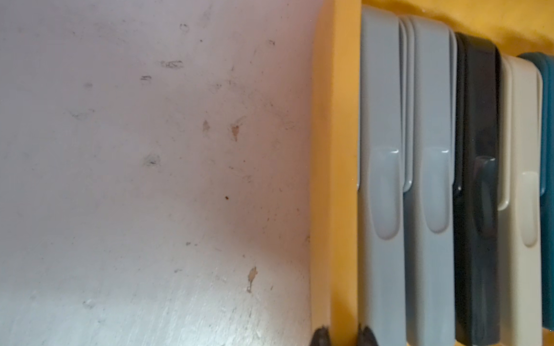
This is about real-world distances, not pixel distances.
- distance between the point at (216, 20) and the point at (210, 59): 16 millimeters
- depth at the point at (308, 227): 155 millimeters
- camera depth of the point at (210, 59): 144 millimeters
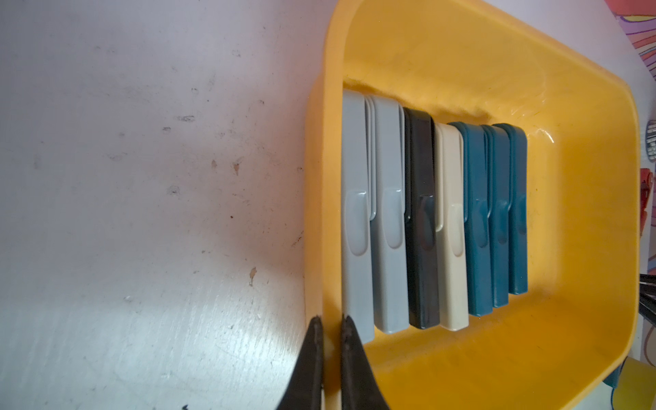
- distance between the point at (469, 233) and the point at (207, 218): 187 millimeters
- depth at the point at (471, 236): 179 millimeters
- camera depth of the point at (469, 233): 180 millimeters
